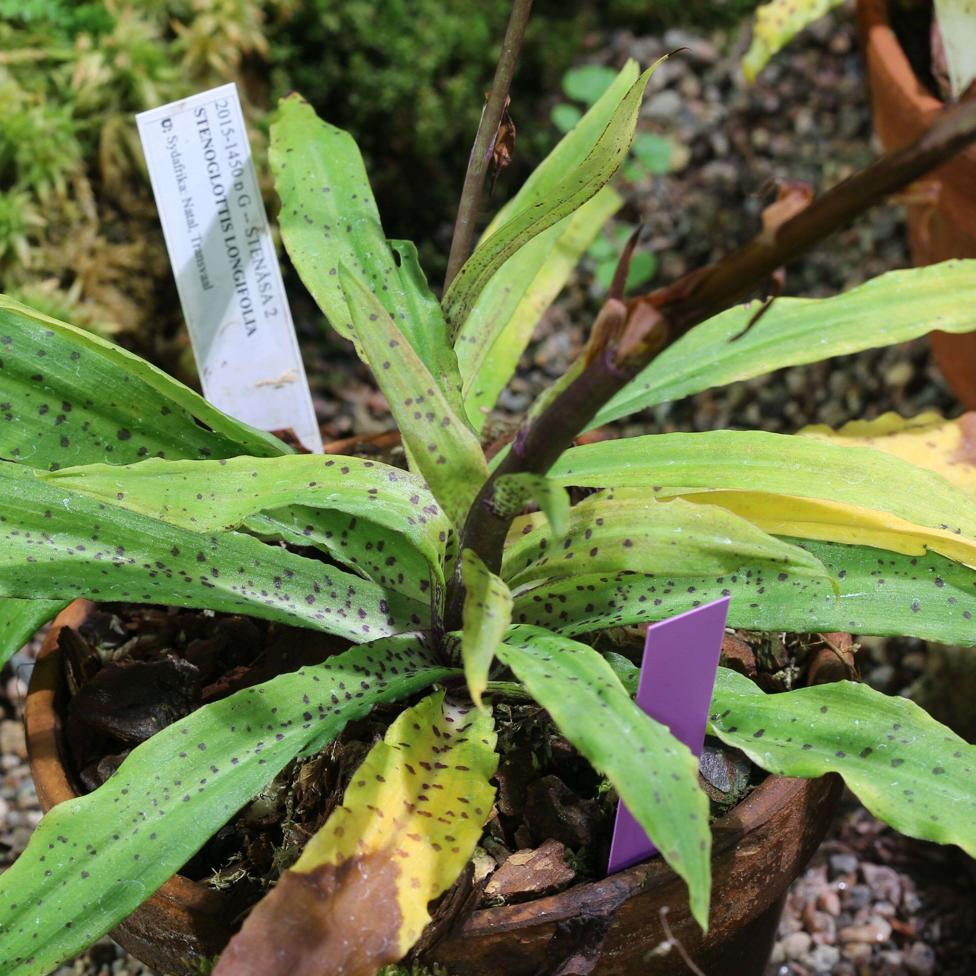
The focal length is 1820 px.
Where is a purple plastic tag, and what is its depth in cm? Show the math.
Position in the image: (672, 703)
Endpoints: (618, 870), (702, 605)
Size in pixels = sqrt((702 - 618)**2 + (870 - 605)**2) = 278 px
Physical size ~ 5.3 cm
Depth = focal length * physical size / size in pixels = 1820 * 5.3 / 278 = 34.7 cm
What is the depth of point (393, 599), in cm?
39.9
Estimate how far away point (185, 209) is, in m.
0.426
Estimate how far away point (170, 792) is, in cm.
35.7
